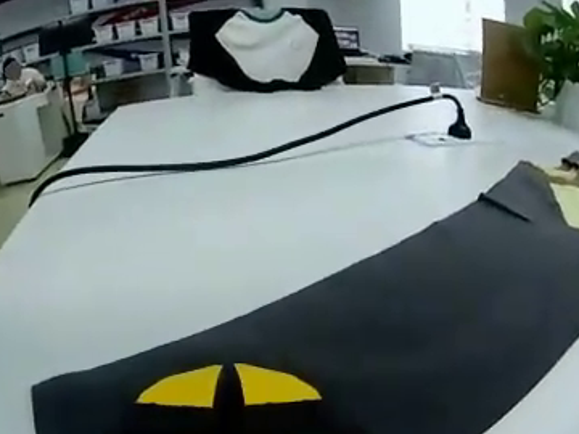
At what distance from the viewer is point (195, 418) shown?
0.071 m

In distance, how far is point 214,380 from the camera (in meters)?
0.096

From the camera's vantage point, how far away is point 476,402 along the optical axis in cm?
10.2

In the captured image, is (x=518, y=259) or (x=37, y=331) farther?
(x=518, y=259)

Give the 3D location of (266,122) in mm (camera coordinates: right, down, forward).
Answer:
(-32, -140, 490)

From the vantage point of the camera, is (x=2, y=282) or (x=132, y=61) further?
(x=132, y=61)

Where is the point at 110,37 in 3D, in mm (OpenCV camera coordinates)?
(-2445, -2599, 3825)

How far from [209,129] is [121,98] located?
4563 mm

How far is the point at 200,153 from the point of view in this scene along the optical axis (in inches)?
14.36

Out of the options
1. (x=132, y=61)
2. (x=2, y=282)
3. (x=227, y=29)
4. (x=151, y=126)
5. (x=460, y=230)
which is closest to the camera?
(x=2, y=282)

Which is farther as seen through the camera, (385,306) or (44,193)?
(44,193)

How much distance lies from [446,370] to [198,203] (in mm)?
203

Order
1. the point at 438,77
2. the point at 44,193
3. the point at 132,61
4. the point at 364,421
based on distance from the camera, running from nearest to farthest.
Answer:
the point at 364,421 → the point at 44,193 → the point at 438,77 → the point at 132,61

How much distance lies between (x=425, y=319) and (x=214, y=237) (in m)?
0.133

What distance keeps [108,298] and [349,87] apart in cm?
90.3

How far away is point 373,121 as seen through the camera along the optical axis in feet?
1.649

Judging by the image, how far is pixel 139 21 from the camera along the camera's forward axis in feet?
12.684

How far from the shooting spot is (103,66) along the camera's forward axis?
3.965 metres

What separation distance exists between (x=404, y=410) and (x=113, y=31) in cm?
522.6

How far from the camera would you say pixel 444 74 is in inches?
104.45

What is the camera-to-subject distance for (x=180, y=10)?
3.978 meters

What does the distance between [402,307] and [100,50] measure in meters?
5.214

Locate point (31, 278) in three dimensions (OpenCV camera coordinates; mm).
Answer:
(-156, 39, 160)
